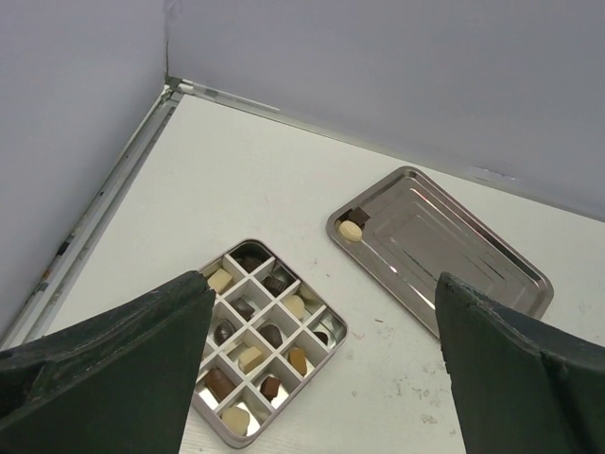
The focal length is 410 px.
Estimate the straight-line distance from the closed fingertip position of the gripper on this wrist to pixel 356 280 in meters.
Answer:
0.464

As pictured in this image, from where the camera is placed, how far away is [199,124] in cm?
72.9

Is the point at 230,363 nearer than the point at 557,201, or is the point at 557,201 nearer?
the point at 230,363

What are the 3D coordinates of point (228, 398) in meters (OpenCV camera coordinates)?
(-0.075, 0.174, 0.419)

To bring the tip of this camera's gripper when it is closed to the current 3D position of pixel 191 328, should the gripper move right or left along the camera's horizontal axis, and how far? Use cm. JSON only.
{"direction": "left", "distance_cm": 4.1}

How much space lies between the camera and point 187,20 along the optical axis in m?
0.705

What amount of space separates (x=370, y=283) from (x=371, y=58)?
1.253 ft

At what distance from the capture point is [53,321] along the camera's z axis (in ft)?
1.593

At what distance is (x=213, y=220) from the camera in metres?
0.612

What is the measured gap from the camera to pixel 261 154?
0.717m

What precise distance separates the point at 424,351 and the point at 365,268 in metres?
0.146

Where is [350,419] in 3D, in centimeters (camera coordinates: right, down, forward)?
(5.8, 23.0, 48.2)

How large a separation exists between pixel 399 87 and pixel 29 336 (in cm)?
65.8

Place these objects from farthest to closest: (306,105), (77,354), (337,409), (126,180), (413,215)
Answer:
1. (306,105)
2. (413,215)
3. (126,180)
4. (337,409)
5. (77,354)

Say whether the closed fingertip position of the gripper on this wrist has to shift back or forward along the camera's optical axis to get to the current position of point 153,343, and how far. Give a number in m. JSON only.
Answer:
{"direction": "back", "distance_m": 0.045}

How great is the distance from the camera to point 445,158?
32.12 inches

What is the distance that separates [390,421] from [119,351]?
18.82 inches

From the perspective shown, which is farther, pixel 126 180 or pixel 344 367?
pixel 126 180

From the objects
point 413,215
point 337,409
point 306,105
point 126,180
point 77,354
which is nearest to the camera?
point 77,354

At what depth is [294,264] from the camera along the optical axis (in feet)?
1.956

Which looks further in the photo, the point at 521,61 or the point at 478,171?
the point at 478,171

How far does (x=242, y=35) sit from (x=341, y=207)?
1.114ft

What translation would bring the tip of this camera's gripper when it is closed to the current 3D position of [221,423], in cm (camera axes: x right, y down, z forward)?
(-8.9, 18.3, 27.5)

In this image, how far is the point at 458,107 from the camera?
731 mm

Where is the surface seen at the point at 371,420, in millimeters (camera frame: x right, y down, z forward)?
(84, 235, 487)

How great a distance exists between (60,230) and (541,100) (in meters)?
0.788

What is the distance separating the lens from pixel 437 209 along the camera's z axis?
73.1 cm
